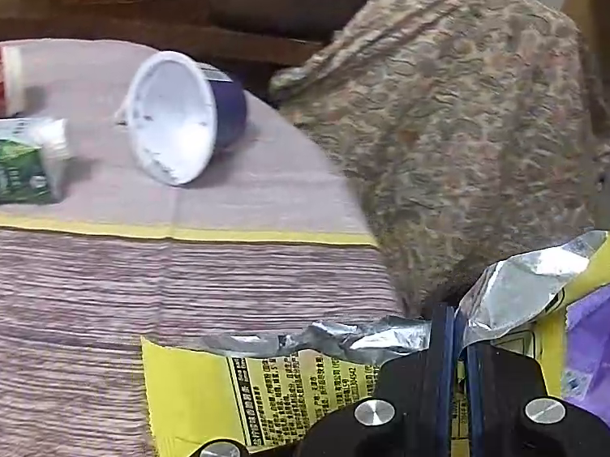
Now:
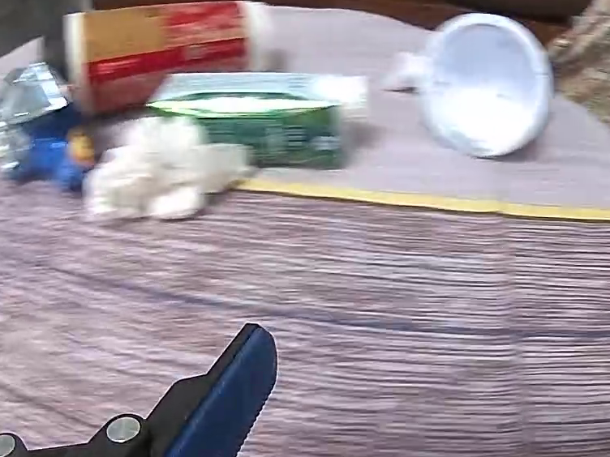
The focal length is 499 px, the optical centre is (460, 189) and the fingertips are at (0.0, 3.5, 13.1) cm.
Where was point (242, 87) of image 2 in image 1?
out of view
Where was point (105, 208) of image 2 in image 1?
out of view
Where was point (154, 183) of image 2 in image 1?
out of view
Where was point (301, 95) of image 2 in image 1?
[19, 140]
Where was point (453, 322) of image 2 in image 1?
[109, 338]
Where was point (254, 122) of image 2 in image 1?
out of view
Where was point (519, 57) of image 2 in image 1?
[198, 89]
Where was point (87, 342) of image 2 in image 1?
out of view
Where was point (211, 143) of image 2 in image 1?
out of view
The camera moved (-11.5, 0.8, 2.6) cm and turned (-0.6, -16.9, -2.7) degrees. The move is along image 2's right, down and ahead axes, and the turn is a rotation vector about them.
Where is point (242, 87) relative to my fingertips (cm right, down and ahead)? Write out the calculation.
In image 1: out of view, so can't triangulate
Estimated depth ≈ 26.9 cm
Right of the camera ≈ -12.8 cm
Down from the camera ≈ -6.0 cm
From the fingertips = (right, down, depth) − fingertips = (-12.8, -6.0, 26.9) − (0.0, 3.5, 13.1) = (-12.8, -9.5, 13.8) cm
Would the fingertips close on that exact spot? no
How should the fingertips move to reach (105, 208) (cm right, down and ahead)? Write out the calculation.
In image 1: out of view, so can't triangulate
Estimated depth ≈ 21.7 cm
Right of the camera ≈ -18.9 cm
Down from the camera ≈ 1.0 cm
From the fingertips = (right, down, depth) − fingertips = (-18.9, 1.0, 21.7) − (0.0, 3.5, 13.1) = (-18.9, -2.5, 8.6) cm
Would the fingertips close on that exact spot? no
